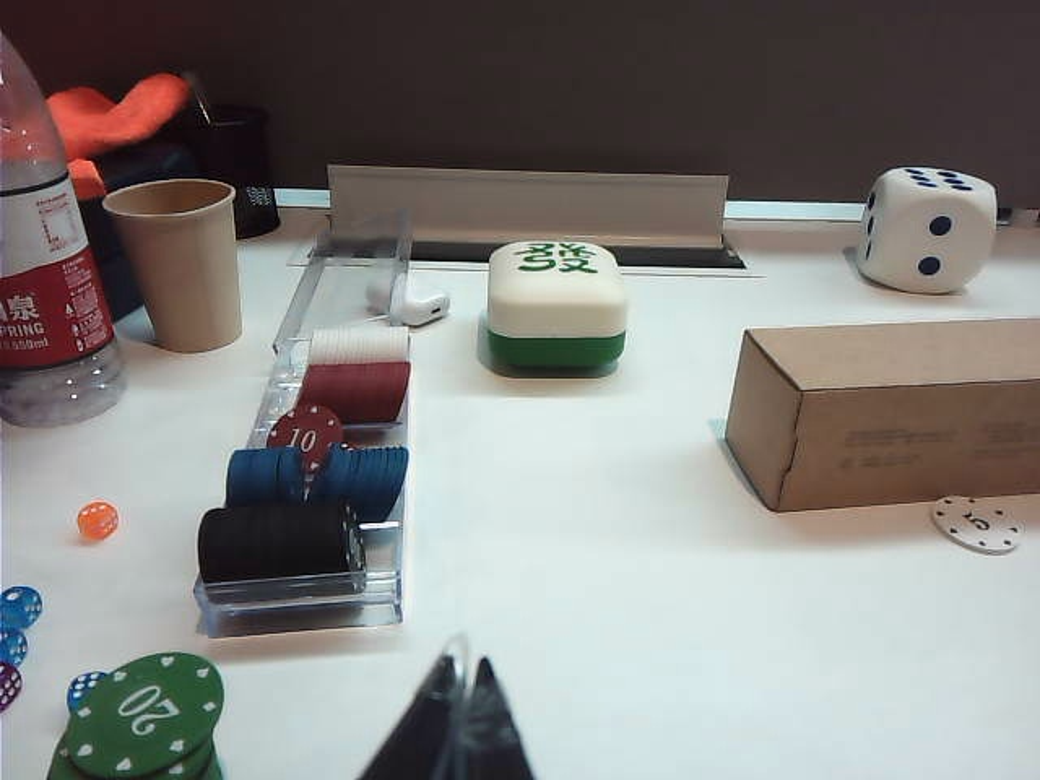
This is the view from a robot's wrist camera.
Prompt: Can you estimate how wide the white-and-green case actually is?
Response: roughly 84 millimetres

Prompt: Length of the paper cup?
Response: roughly 111 millimetres

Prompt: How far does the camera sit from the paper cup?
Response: roughly 446 millimetres

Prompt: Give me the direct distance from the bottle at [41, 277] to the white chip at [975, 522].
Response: roughly 469 millimetres

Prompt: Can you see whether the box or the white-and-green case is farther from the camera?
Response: the white-and-green case

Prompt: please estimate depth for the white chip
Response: roughly 352 millimetres

